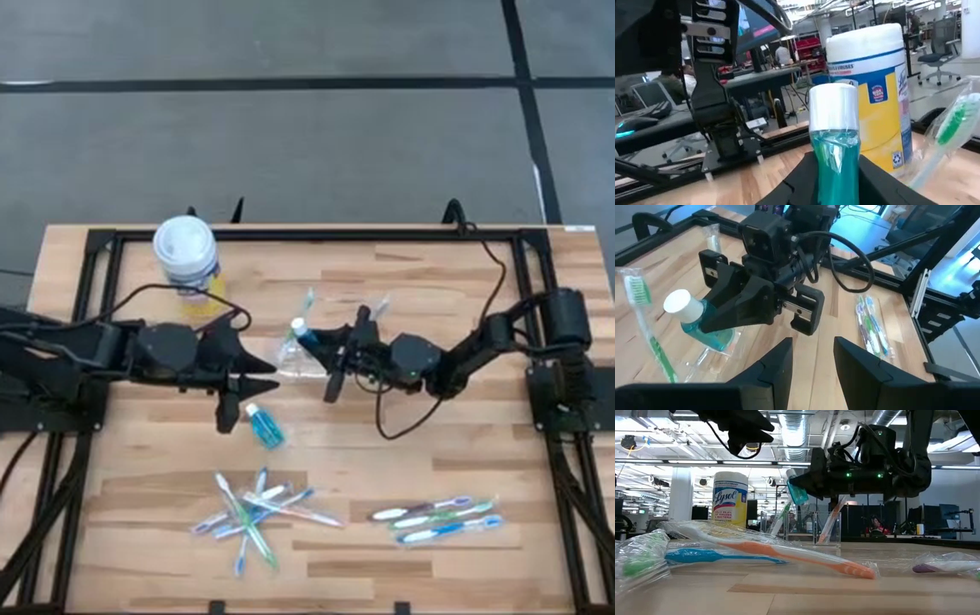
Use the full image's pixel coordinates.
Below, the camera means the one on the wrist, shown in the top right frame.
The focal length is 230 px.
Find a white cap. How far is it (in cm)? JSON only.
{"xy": [833, 108], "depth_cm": 9.4}
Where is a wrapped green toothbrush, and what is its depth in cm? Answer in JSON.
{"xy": [954, 127], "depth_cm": 10.5}
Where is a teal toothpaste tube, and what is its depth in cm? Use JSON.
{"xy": [835, 158], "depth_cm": 8.9}
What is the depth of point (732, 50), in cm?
19.6
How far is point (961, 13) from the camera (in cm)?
503.5
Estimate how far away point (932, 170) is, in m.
0.126
